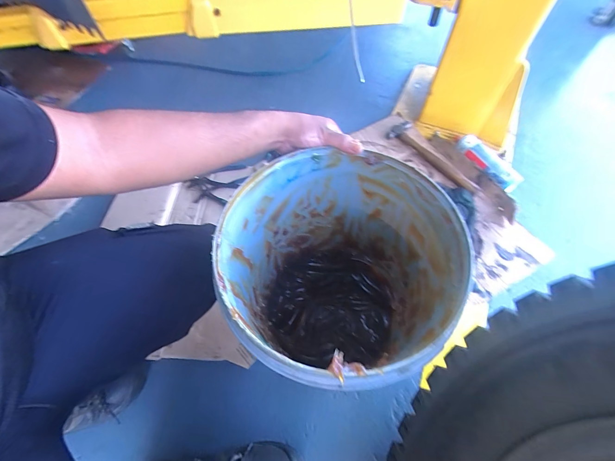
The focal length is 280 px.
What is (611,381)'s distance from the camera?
260 mm

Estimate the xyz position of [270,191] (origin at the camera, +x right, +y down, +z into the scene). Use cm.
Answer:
(-5.7, -6.0, 42.6)

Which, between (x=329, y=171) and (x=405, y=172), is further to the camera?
(x=329, y=171)

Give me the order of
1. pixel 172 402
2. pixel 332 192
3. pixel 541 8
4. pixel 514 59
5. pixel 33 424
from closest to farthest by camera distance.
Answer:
1. pixel 33 424
2. pixel 332 192
3. pixel 172 402
4. pixel 541 8
5. pixel 514 59

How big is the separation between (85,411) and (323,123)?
0.661 meters

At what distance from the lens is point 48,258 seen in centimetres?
38.3

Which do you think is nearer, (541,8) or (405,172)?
(405,172)

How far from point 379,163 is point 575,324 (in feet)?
0.968

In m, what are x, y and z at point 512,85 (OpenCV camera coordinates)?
(0.614, -0.433, 0.828)

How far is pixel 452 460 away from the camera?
1.131ft

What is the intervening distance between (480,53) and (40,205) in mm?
1359

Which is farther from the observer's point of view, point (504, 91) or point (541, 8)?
point (504, 91)

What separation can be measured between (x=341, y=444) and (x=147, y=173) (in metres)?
0.570

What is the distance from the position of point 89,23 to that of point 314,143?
1.936 feet

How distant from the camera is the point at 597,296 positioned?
0.312 m

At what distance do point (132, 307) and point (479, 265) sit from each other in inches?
30.38

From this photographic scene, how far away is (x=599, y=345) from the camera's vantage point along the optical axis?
0.902ft

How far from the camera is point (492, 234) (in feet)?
2.482

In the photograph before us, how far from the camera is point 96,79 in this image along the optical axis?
1360 millimetres

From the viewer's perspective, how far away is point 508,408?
319 millimetres

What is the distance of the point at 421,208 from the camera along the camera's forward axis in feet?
1.335

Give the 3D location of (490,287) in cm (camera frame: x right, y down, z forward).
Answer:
(45.5, 14.1, 69.0)

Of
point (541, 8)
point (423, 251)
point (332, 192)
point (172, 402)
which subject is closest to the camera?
point (423, 251)
